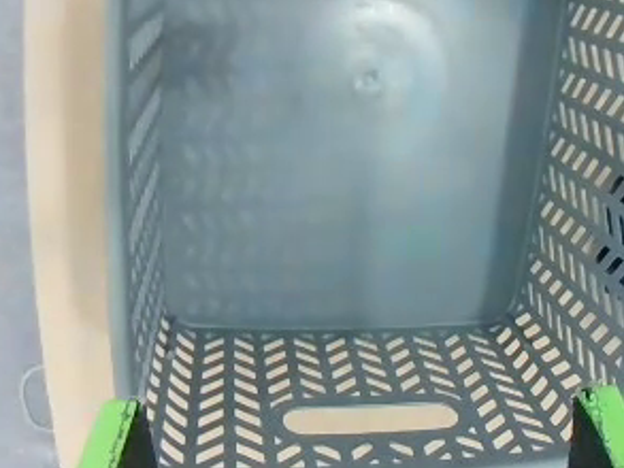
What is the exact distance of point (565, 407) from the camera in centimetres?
36.1

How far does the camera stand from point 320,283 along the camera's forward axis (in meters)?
0.414

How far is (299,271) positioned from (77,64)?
156 millimetres

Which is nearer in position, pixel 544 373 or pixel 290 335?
pixel 544 373

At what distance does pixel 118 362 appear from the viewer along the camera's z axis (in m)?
0.273

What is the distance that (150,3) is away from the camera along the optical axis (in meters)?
0.284

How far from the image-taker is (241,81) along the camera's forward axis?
367 mm

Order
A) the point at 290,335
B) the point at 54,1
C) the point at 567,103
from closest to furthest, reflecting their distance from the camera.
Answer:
the point at 54,1, the point at 567,103, the point at 290,335

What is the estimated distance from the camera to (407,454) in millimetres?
334

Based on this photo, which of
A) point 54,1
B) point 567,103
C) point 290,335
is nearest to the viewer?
point 54,1

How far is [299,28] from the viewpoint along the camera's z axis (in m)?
0.360

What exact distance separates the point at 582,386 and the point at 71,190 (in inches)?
10.85

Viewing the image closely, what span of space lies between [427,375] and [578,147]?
139 millimetres

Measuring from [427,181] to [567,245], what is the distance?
0.080m

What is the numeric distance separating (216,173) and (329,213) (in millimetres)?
62

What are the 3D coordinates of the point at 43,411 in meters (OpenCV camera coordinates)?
(-0.534, 0.350, 1.440)

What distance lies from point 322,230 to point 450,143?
0.264 feet

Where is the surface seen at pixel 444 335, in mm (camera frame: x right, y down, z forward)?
(74, 57, 428)

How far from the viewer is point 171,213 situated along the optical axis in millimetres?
388

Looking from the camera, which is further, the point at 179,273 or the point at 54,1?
the point at 179,273

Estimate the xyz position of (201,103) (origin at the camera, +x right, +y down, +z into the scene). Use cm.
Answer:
(-5.4, -6.3, 36.8)

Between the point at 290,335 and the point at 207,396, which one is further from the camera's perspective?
the point at 290,335

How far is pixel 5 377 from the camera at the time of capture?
140.4cm
